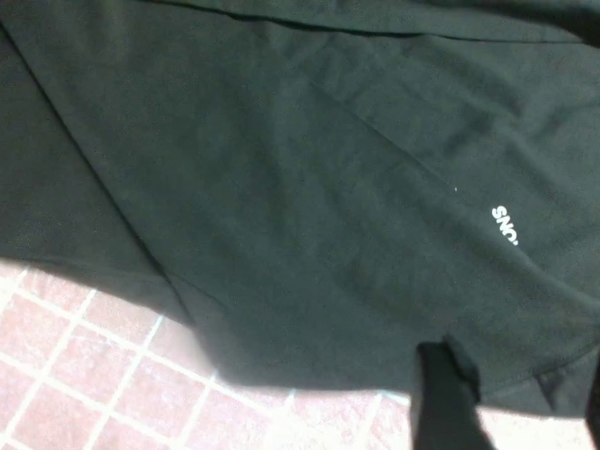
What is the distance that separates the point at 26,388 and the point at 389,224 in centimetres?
25.0

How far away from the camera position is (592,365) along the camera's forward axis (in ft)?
1.12

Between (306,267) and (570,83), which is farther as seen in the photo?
(570,83)

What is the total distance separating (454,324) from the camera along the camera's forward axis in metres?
0.35

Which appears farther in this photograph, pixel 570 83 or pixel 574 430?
pixel 570 83

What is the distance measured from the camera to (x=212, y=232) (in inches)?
14.95

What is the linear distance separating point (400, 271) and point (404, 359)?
0.186ft

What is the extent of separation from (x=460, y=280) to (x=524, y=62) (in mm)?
177

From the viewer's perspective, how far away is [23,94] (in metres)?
0.42

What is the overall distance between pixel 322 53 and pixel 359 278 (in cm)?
17.5

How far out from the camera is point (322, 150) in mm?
398

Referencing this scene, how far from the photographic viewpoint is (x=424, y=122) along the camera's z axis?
1.323 feet

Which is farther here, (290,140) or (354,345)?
(290,140)

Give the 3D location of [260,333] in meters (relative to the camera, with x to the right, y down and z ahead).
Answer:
(-0.025, 0.068, 0.356)

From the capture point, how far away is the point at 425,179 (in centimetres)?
38.8

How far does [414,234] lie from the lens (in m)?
0.38

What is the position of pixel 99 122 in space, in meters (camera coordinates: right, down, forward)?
(-0.144, -0.074, 0.412)

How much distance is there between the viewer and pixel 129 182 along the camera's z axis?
15.54 inches

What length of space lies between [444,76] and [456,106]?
0.086ft

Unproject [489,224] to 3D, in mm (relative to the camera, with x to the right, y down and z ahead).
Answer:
(126, -1, 376)

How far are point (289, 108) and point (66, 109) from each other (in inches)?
6.32
